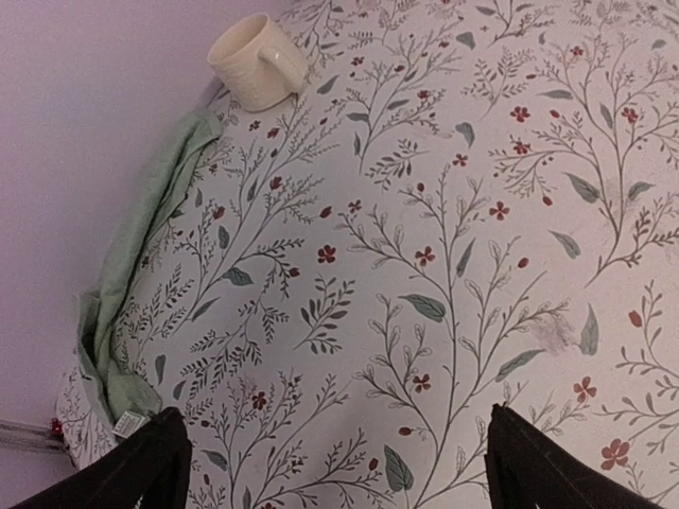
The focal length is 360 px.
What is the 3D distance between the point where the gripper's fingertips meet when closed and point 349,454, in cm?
14.8

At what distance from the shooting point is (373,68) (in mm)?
354

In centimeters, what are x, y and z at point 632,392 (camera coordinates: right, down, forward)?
(17.3, 8.4, 15.0)

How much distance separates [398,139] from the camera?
30.0 cm

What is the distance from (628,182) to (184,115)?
1.725 feet

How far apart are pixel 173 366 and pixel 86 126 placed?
31.3 centimetres

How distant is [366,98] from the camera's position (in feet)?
1.114

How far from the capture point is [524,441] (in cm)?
7.1

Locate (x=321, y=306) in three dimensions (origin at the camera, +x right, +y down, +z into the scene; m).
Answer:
(-0.011, 0.043, 0.270)

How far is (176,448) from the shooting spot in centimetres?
8.5

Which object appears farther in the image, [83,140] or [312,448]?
[83,140]

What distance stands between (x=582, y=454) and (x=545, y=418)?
0.111 ft

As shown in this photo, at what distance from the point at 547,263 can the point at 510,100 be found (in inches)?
5.81

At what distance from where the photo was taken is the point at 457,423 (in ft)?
0.637

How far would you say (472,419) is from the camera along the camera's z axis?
191 millimetres

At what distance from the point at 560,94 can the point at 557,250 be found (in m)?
0.142

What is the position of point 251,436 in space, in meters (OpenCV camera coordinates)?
(-0.065, 0.145, 0.251)

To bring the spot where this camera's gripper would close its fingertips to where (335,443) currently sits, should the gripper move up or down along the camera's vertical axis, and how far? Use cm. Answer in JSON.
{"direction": "down", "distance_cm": 8.0}

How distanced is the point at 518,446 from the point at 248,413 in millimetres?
234

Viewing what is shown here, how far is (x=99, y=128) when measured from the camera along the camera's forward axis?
0.377m

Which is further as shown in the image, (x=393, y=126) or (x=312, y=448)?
(x=393, y=126)

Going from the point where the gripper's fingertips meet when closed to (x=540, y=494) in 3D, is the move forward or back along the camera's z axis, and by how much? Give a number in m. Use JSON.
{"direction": "back", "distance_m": 0.034}

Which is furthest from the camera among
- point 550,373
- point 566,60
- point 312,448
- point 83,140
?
point 83,140

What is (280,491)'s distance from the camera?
0.222 metres

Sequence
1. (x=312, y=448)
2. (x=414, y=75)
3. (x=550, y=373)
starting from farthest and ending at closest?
1. (x=414, y=75)
2. (x=312, y=448)
3. (x=550, y=373)

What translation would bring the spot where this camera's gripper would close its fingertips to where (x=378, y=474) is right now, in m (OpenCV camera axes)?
(0.027, 0.093, 0.107)

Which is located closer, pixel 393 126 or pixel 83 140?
pixel 393 126
